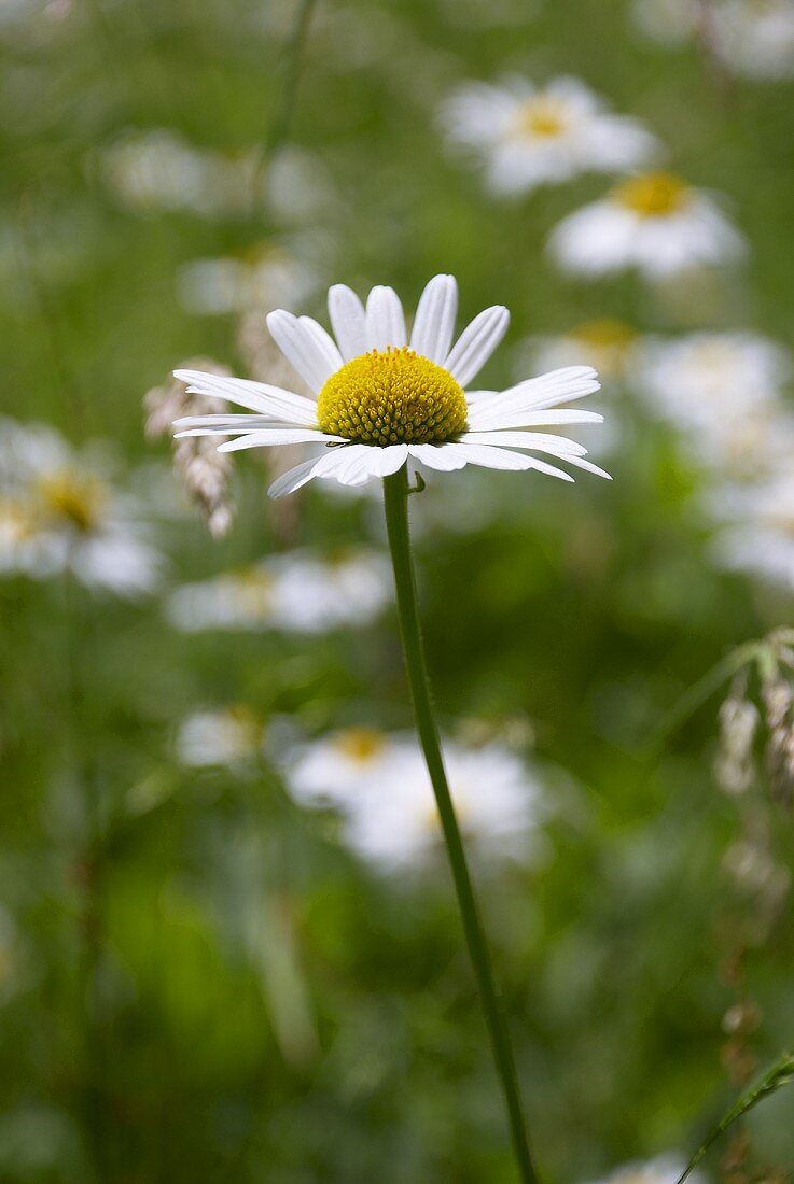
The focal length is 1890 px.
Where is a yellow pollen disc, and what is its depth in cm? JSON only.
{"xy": [392, 400], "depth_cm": 21.5}
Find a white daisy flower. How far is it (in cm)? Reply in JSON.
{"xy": [395, 397], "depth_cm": 21.5}
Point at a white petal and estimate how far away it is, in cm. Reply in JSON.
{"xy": [252, 395], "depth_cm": 21.6}
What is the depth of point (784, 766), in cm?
21.8
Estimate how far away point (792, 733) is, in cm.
21.9
